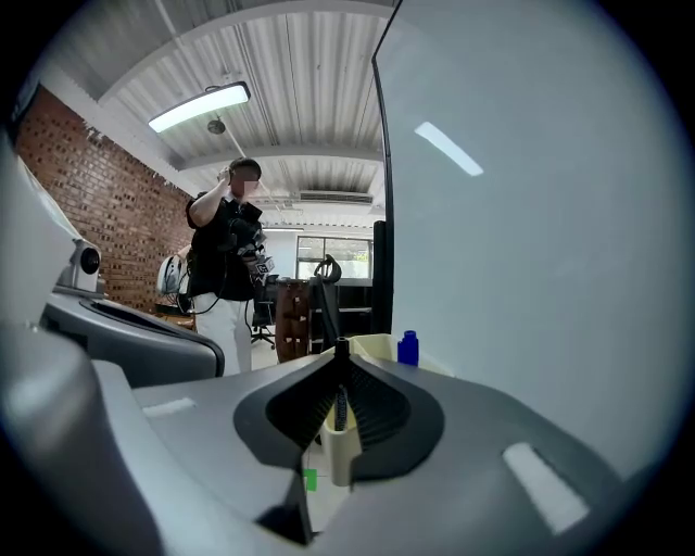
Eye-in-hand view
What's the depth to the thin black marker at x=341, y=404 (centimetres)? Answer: 10.0 cm
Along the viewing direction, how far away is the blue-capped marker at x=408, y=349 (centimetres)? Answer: 9.4 cm
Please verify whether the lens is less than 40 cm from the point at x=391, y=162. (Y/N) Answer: Y
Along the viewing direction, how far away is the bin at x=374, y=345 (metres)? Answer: 0.202 m
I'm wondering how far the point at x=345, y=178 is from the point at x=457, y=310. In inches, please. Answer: 124.2 in
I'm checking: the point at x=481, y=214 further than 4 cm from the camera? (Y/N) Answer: Y
